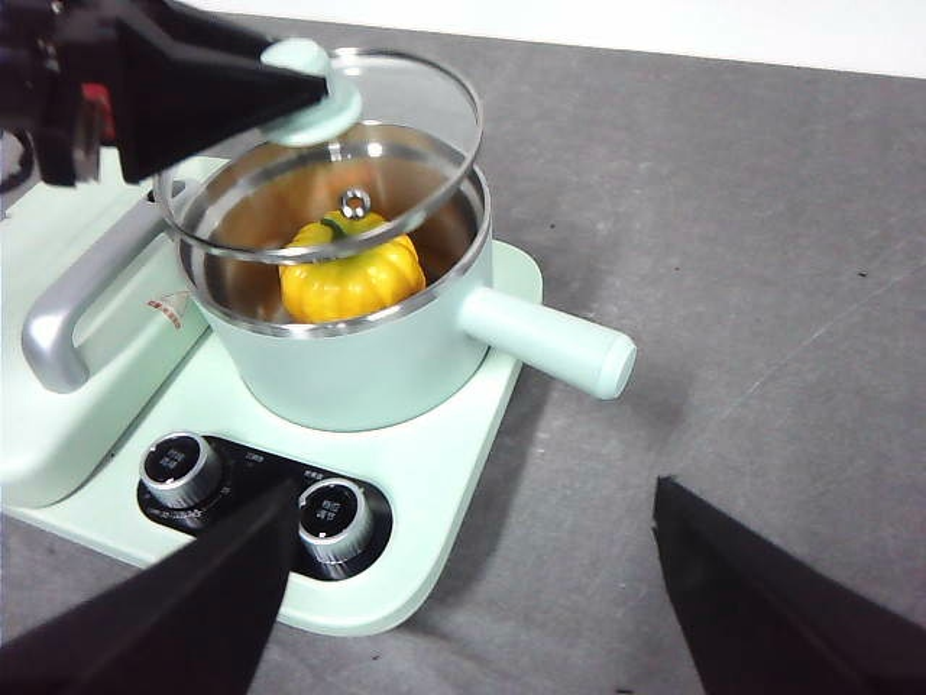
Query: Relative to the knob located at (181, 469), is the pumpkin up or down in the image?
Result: up
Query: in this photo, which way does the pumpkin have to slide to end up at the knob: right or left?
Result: left
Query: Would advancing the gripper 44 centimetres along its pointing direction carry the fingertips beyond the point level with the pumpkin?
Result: Yes
